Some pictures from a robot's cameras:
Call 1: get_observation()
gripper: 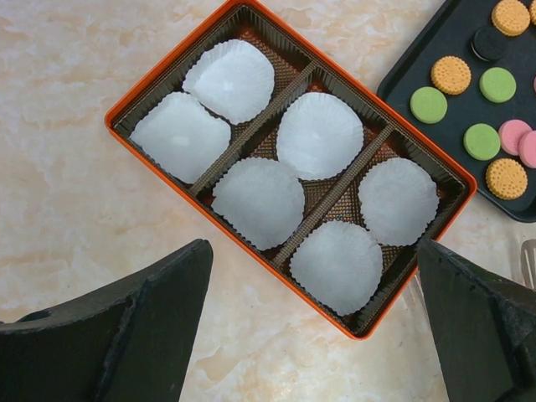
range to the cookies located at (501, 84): 442mm
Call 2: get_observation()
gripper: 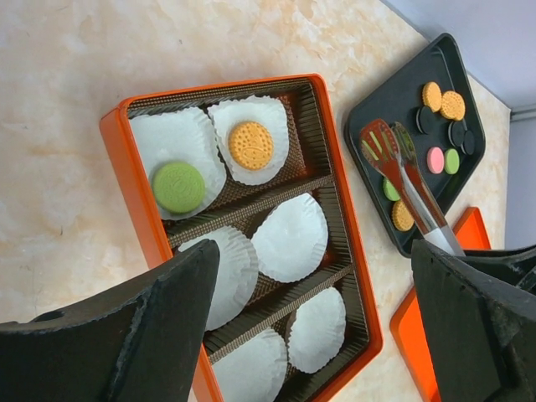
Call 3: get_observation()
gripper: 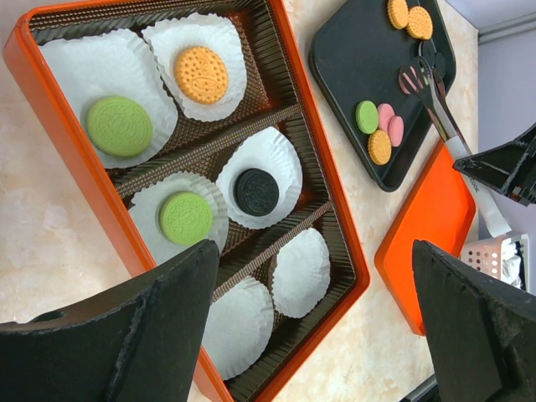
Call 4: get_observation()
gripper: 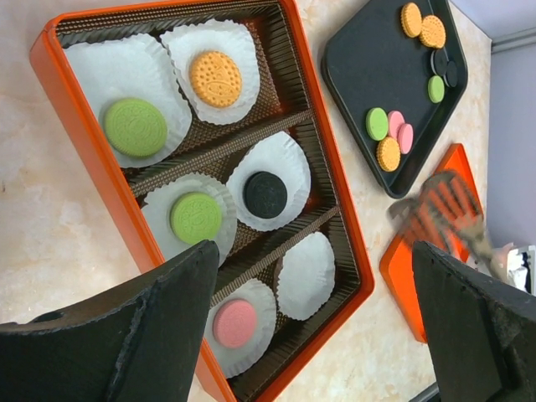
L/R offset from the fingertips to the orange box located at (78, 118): 141mm left
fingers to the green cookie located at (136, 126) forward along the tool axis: 134mm
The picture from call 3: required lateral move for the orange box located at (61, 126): left
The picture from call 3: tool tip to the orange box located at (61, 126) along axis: 86mm
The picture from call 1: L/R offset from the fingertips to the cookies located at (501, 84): 231mm right
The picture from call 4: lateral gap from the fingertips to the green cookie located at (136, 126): 132mm left
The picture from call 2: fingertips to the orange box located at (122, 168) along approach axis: 111mm
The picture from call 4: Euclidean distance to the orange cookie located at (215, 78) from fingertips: 223mm
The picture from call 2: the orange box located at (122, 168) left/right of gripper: left
